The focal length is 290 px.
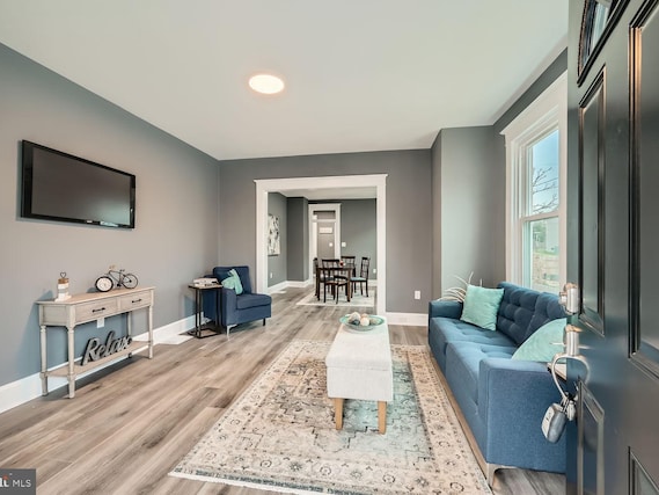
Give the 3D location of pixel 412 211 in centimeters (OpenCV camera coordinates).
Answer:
(128, -55, 452)

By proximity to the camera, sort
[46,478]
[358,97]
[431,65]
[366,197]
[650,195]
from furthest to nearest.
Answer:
[366,197]
[358,97]
[431,65]
[46,478]
[650,195]

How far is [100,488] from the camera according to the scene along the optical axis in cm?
143

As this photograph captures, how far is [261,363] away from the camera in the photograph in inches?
116

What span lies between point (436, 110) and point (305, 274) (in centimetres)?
608

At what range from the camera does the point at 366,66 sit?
94.4 inches

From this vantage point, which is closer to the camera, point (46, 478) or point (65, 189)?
point (46, 478)

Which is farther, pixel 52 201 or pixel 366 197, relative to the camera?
pixel 366 197

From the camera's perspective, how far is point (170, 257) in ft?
12.6

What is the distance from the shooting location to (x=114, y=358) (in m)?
2.63

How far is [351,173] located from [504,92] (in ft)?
7.36

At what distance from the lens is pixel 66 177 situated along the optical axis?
2.51 metres

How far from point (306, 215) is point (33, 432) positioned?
725cm

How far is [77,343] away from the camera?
2.62 m

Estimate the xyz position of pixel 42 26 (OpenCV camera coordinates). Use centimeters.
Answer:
(-192, -148, 194)

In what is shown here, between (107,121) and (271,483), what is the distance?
345 centimetres

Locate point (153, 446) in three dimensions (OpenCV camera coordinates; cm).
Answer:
(-104, 117, 173)

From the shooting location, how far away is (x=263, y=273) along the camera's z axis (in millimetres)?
4923

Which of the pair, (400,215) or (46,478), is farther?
(400,215)

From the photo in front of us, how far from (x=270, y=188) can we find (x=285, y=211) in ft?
11.5

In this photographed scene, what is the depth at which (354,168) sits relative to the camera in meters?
4.61

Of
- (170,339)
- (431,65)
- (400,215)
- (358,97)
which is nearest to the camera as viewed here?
(431,65)

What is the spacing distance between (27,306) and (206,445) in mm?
1833
